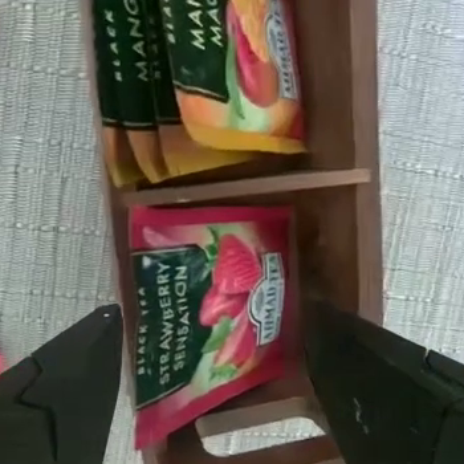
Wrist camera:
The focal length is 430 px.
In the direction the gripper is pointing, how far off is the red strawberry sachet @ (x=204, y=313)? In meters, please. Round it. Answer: 0.01 m.
